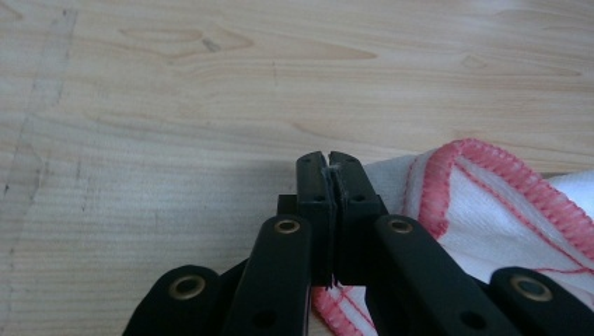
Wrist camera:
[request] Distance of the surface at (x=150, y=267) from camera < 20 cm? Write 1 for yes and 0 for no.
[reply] 1
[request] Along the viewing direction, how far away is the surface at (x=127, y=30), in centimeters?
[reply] Roughly 14.2 cm.
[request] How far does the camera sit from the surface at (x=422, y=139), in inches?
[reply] 6.2 in from the camera.
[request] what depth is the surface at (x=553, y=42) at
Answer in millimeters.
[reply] About 240 mm from the camera.
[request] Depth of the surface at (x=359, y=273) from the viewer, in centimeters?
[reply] 8.0 cm, roughly.
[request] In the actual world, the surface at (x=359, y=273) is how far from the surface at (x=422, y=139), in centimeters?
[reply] Roughly 10.2 cm.
